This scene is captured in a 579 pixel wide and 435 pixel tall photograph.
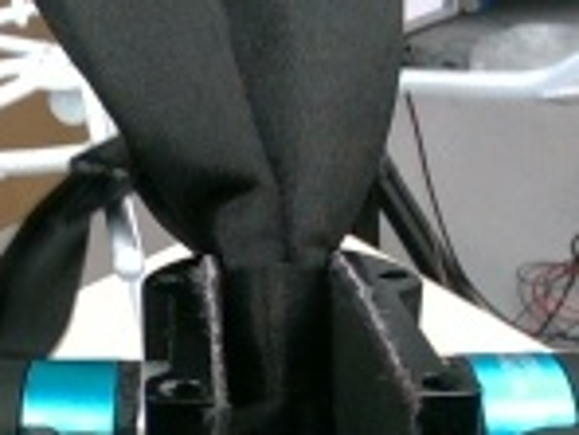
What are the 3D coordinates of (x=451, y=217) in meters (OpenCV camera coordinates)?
(0.332, 0.004, 1.838)

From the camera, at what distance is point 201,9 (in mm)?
104

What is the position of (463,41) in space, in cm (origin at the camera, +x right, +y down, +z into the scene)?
(50.4, -51.4, 265.9)

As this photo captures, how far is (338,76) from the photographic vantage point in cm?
10.7

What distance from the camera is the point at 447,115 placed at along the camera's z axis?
224.6cm

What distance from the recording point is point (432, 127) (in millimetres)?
2198

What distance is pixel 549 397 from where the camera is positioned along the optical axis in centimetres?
8.4

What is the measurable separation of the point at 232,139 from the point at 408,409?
0.041 meters

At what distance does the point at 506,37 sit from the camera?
2.667 metres

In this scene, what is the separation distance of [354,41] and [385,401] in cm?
4.7

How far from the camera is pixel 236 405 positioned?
9.6 cm

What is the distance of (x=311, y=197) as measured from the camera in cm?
10.6

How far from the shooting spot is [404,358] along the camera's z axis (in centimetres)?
8.2

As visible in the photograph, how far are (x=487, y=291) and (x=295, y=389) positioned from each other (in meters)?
1.559

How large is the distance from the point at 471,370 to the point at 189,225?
40 millimetres

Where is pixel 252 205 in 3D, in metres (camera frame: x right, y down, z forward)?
(-0.005, -0.001, 0.105)
